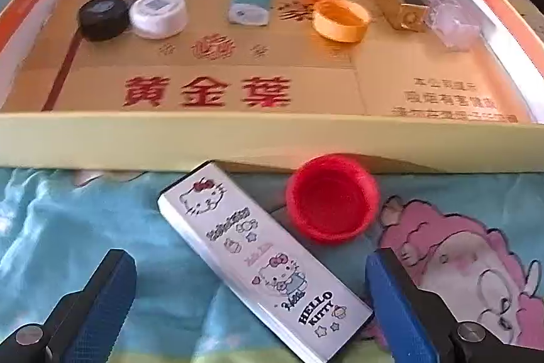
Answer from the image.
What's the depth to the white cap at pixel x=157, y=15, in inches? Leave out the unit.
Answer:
7
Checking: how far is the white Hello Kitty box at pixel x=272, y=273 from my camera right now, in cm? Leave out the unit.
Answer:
11
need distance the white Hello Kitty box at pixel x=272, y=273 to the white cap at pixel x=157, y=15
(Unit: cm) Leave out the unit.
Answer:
14
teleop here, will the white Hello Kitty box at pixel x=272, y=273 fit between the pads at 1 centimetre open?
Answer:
no
